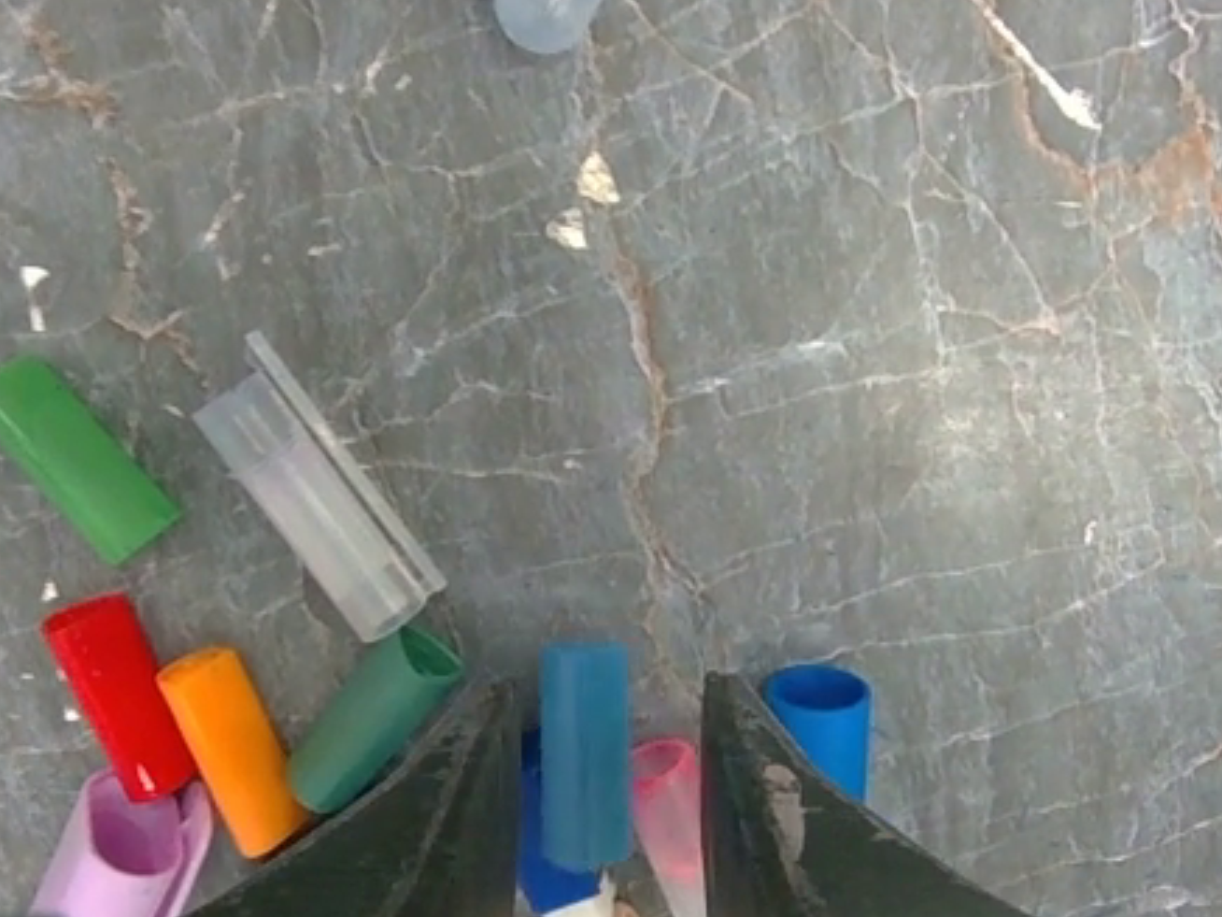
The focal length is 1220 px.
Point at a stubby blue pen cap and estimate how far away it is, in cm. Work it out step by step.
Location: (584, 671)
Opposite edges: (587, 643), (587, 867)
Size in the image = 867 - 643 = 224 px
Real size ≈ 3.1 cm
Depth = focal length · real size / size in the image = 1220 · 3.1 / 224 = 16.9 cm
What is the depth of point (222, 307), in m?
0.164
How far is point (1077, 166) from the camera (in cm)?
15.1
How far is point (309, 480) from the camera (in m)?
0.166
